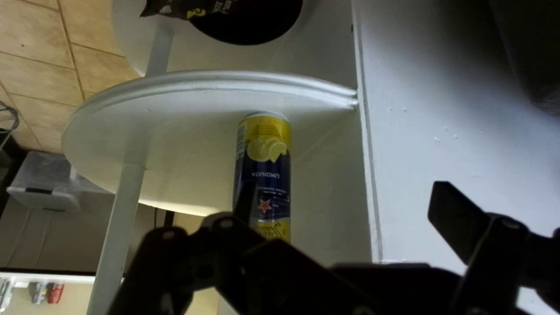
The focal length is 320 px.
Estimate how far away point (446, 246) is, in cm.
30.5
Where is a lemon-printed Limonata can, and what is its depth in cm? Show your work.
Position in the image: (263, 129)
Endpoints: (235, 176), (290, 177)
Apparent size = √((290 - 235)² + (177 - 176)²) = 55 px
Actual size ≈ 5.4 cm
Depth = focal length · actual size / apparent size = 320 · 5.4 / 55 = 31.4 cm
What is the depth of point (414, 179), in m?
0.316
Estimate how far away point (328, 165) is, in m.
0.357
